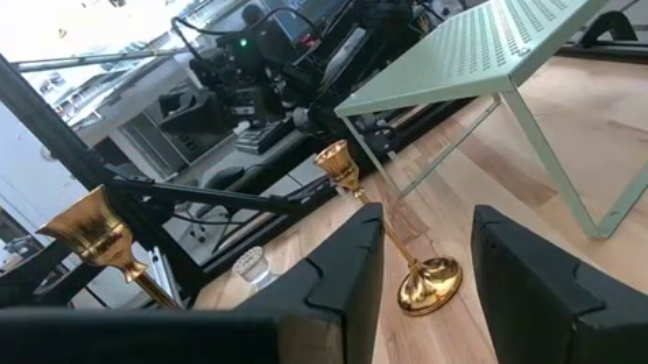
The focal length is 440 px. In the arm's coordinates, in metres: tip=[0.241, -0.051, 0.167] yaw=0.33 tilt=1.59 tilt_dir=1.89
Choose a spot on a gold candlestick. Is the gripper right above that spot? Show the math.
Gold candlestick: at (433, 280)
Spot straight below the gripper: below the image
Offset right in the image: about -0.081 m
Offset up in the image: about 0.245 m
Image right, in the arm's axes = (cos(yaw), sin(yaw)) = (cos(0.33), sin(0.33)) = (0.946, 0.324)
Image up, in the arm's axes = (-sin(yaw), cos(yaw)) = (-0.324, 0.946)
Move = offset right * image right + offset up * image up = -0.081 * (0.946, 0.324) + 0.245 * (-0.324, 0.946) = (-0.156, 0.206) m
Goal = tip + move = (0.241, -0.051) + (-0.156, 0.206) = (0.085, 0.155) m
Length of the move = sqrt((-0.156)^2 + 0.206^2) = 0.258 m
Lined up (within 0.02 m)? 0.258 >= 0.02, so no
